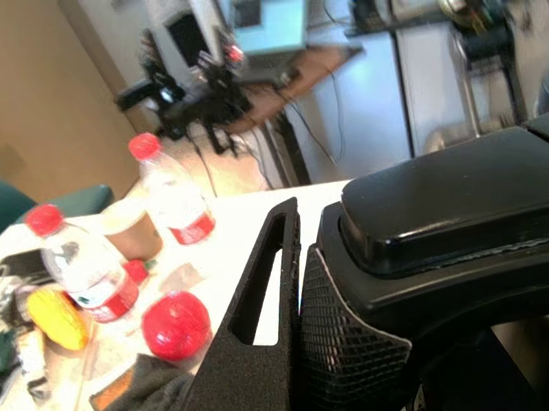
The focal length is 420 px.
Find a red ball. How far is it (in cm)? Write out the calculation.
Pixel: (177, 320)
Edges: (149, 348), (203, 305)
Apparent size = √((203 - 149)² + (348 - 305)²) = 69 px
Real size ≈ 7.5 cm
Distance = focal length · real size / apparent size = 420 · 7.5 / 69 = 45.7 cm
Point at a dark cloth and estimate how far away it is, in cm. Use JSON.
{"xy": [145, 406], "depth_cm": 43.6}
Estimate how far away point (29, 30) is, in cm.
221.0
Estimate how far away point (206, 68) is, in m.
1.062
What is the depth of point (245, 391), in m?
0.071
